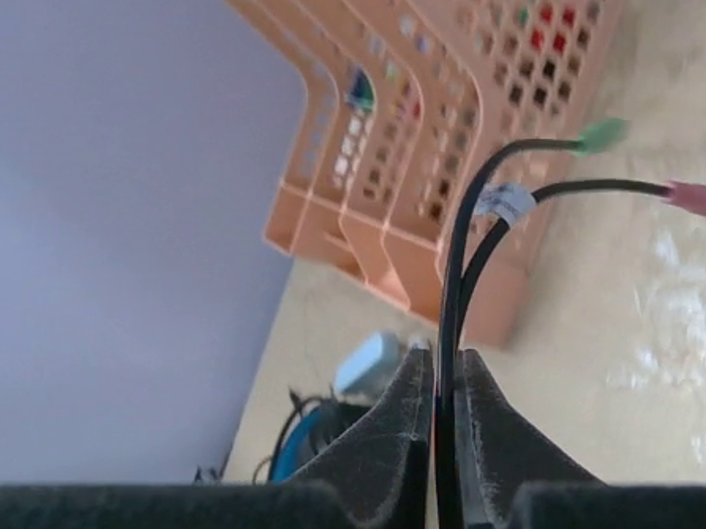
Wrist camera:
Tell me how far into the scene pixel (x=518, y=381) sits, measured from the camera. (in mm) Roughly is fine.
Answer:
Close to 506 mm.
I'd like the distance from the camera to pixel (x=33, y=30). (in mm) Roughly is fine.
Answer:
Close to 780 mm.
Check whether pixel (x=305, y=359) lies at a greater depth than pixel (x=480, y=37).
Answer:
yes
